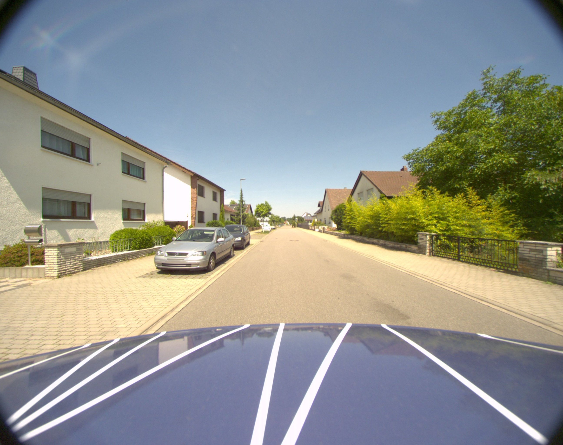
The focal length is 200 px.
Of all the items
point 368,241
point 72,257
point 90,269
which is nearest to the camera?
point 72,257

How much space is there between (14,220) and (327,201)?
140 ft

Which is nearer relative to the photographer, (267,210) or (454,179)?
(454,179)

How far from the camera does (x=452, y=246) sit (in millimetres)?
8948

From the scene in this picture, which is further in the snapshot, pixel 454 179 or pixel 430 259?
pixel 454 179

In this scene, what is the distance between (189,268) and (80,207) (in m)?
8.40

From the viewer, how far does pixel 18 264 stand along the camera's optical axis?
5919 mm

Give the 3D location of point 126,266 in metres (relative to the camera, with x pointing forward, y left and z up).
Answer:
(7.75, 6.14, -1.64)

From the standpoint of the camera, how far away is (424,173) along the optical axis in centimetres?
1681

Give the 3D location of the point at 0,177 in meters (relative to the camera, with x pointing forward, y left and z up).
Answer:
(6.67, 9.50, 1.59)

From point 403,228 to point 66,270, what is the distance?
44.5 feet

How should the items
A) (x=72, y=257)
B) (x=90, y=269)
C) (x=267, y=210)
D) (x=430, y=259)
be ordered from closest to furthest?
(x=72, y=257)
(x=90, y=269)
(x=430, y=259)
(x=267, y=210)

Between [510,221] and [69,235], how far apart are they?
818 inches

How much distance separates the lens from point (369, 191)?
25012 mm

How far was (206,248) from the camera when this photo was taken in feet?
21.7

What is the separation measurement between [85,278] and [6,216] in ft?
13.2

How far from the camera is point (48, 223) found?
794cm

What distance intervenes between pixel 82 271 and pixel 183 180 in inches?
598

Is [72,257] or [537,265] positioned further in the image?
[72,257]

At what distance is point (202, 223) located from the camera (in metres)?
22.5

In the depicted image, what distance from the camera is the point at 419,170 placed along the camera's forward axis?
15411mm

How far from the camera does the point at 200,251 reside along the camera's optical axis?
20.4 ft

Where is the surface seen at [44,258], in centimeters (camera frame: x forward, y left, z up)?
(634, 765, -108)
